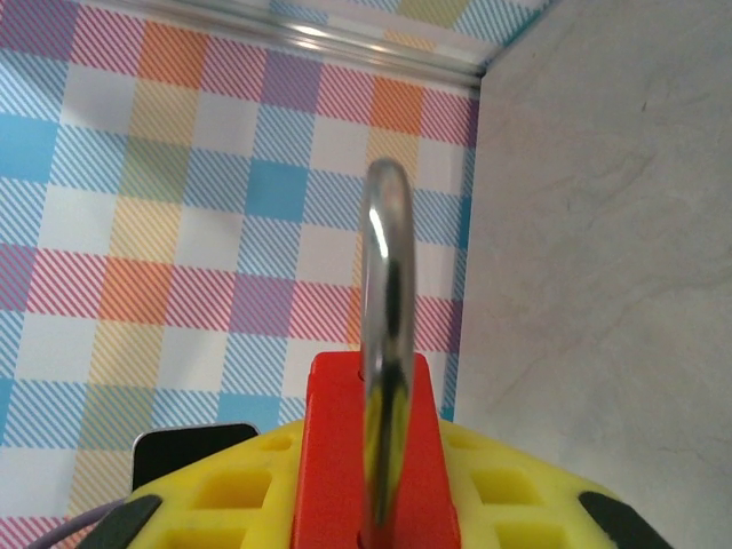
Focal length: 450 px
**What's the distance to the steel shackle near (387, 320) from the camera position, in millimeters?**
51 mm

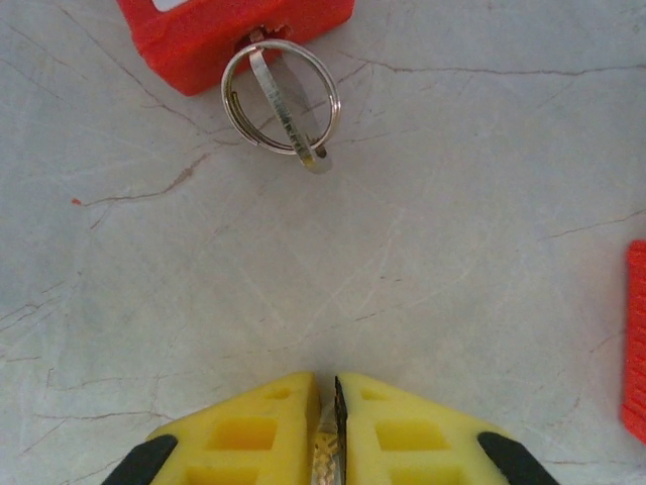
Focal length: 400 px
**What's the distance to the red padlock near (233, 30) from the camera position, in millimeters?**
65 mm

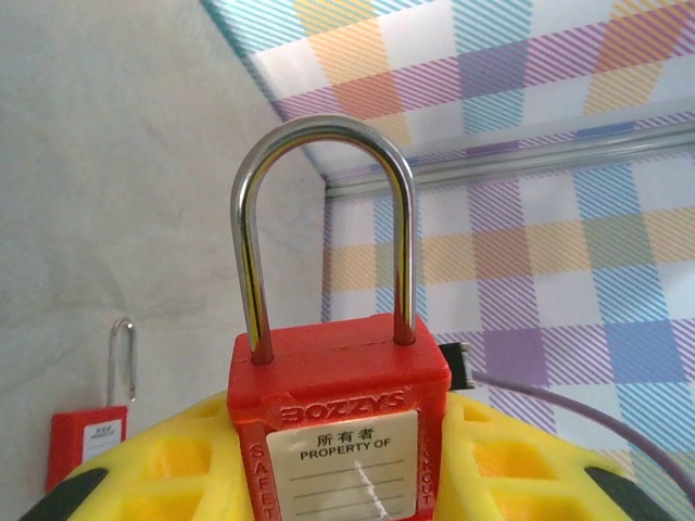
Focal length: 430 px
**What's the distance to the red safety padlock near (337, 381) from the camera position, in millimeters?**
74 mm

